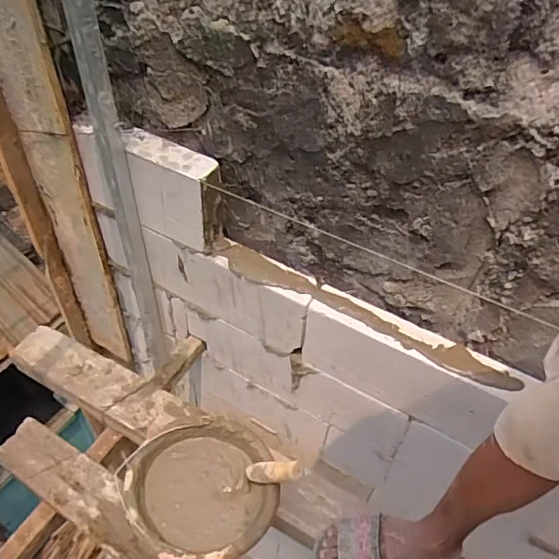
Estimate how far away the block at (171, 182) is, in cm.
108.0
